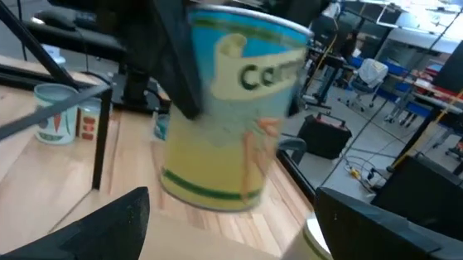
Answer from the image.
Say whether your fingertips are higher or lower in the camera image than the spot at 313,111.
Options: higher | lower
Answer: lower
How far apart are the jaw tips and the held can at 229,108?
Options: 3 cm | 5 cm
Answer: 5 cm
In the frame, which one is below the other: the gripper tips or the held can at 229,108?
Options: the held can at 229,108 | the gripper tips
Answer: the gripper tips
